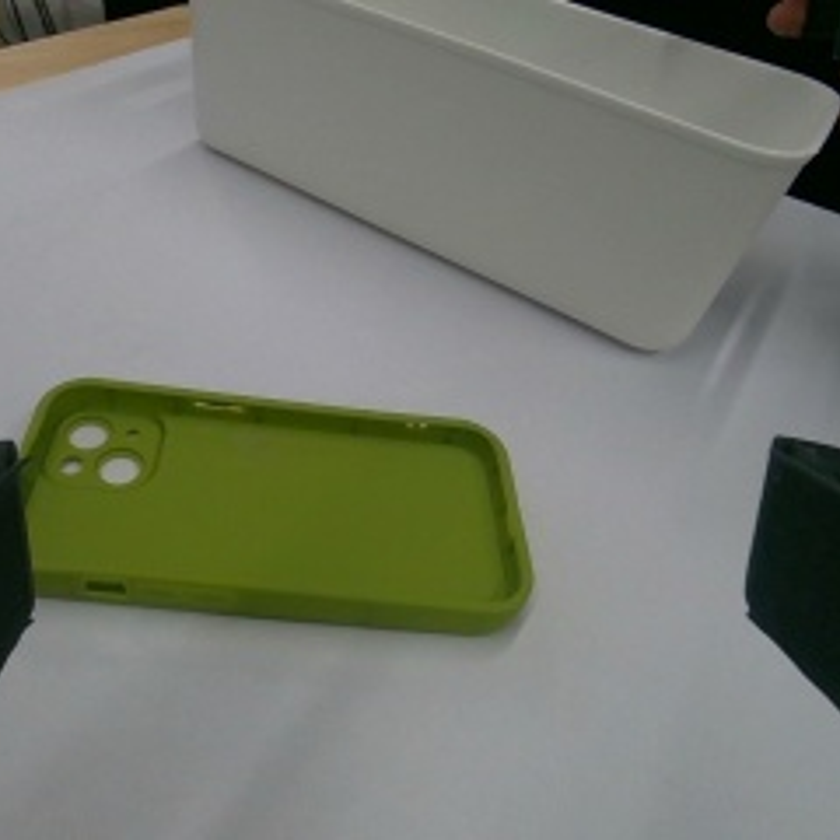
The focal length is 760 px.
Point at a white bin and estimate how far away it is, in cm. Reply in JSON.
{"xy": [579, 148], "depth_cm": 27.9}
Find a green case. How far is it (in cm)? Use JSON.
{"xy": [218, 502], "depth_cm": 23.4}
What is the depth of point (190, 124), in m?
0.418
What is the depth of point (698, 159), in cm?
25.8
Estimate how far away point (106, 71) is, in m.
0.455
